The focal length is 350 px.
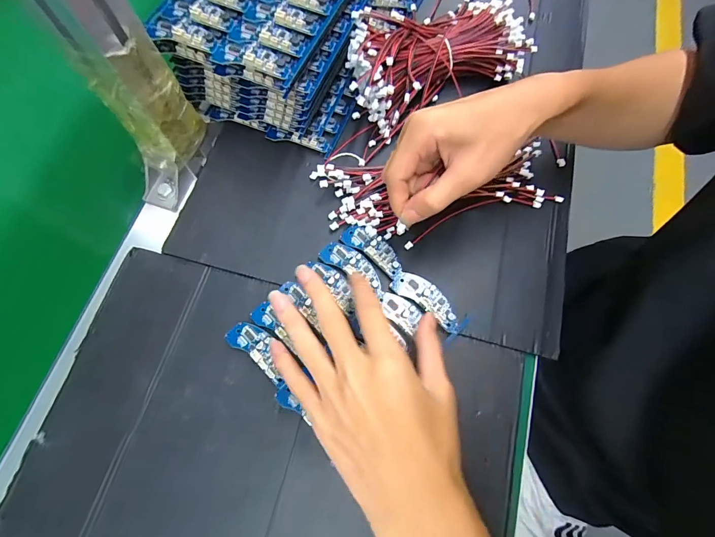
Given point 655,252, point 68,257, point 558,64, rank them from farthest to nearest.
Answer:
point 68,257 > point 558,64 > point 655,252

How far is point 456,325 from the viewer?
0.300m

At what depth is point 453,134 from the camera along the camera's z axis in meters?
0.239

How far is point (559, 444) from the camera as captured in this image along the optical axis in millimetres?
406

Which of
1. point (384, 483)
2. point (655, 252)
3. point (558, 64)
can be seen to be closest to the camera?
point (384, 483)

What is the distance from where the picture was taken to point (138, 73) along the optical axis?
0.839 ft

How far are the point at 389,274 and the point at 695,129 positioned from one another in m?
0.282

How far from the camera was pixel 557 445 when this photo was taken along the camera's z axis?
0.407 meters

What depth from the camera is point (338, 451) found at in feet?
0.694

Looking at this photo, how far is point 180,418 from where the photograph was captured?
11.06 inches

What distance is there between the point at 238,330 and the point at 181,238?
0.110m

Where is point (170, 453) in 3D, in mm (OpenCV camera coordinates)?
(-144, 142, 272)

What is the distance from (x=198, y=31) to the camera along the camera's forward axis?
294mm

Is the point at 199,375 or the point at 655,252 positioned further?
the point at 655,252

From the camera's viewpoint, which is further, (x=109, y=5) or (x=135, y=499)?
(x=135, y=499)

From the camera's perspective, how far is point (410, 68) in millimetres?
353

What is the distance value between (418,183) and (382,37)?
182mm

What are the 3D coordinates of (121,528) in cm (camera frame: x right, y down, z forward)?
(-16.8, 18.4, 25.1)

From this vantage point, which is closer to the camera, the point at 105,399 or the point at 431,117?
the point at 431,117

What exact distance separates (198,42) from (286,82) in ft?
0.258

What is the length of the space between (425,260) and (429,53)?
0.218 meters

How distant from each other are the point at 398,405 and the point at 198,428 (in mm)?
176

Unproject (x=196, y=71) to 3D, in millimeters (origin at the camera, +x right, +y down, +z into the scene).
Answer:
(-151, -184, 331)
